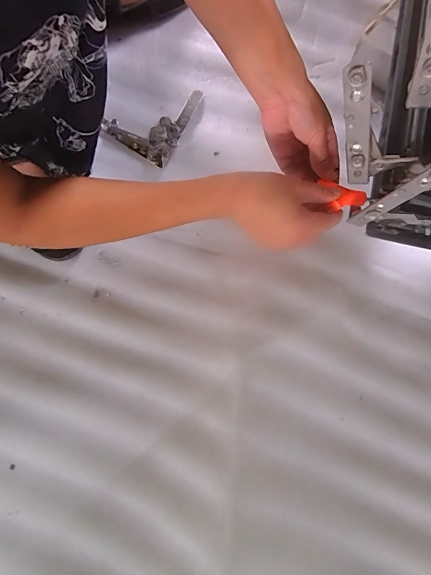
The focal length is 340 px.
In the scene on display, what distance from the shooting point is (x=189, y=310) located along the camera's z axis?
46.0cm

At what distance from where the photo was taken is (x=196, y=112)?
0.538m

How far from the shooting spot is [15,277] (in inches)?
18.77

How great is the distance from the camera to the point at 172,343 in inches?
17.67

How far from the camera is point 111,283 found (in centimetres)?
48.0

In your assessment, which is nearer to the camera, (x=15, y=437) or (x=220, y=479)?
(x=220, y=479)

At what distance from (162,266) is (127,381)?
0.161 m

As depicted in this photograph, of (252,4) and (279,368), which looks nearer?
(252,4)

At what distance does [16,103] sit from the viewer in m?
0.204

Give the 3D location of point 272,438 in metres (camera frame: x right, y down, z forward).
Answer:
(0.065, 0.172, 0.393)

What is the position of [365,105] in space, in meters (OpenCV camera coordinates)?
(0.117, -0.142, 0.268)

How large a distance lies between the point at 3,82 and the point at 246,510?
411 millimetres

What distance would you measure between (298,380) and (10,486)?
1.220 ft

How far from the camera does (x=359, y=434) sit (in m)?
0.417

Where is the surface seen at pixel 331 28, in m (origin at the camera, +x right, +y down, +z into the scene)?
(0.192, -0.429, 0.568)

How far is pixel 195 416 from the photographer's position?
0.409m

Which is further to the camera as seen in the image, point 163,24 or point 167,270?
point 163,24

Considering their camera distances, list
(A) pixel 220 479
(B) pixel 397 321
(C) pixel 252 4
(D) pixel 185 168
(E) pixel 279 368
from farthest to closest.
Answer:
1. (D) pixel 185 168
2. (B) pixel 397 321
3. (E) pixel 279 368
4. (A) pixel 220 479
5. (C) pixel 252 4

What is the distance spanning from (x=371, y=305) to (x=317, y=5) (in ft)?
1.678

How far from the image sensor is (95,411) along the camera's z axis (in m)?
0.445

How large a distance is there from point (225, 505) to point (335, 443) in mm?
148

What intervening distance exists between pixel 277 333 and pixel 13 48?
35.2cm

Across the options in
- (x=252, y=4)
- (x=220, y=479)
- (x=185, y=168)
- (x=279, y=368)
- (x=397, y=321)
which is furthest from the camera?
(x=185, y=168)
